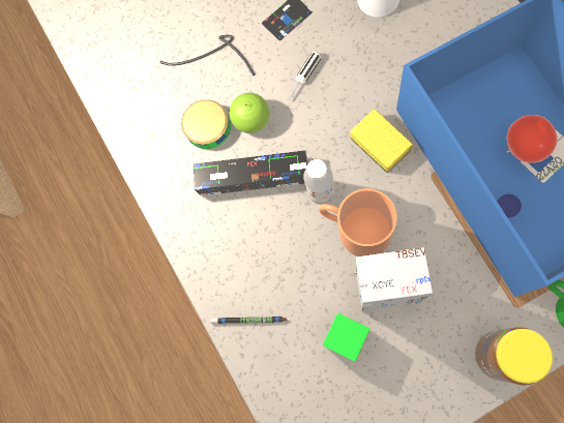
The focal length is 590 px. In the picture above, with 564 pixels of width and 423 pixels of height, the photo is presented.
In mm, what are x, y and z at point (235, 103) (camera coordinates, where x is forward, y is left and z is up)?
(1022, 81, 187)

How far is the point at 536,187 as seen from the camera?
3.219 ft

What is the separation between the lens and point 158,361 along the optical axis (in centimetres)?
171.2

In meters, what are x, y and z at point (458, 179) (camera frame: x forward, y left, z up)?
(0.910, -0.277, 0.050)

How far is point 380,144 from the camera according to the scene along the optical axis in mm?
1003

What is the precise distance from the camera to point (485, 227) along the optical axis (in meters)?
0.90

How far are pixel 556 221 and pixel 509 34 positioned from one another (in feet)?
1.06

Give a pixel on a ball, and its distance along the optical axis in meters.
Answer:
(509, 205), 0.941 meters

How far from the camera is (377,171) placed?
3.367 ft

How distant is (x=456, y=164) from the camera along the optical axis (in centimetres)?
88.4

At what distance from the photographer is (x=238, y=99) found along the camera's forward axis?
3.356 ft

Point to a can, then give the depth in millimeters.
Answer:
[206,124], 1048 millimeters

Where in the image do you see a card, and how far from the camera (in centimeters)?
[287,18], 111.6 centimeters

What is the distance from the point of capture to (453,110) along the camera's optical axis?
103.1cm
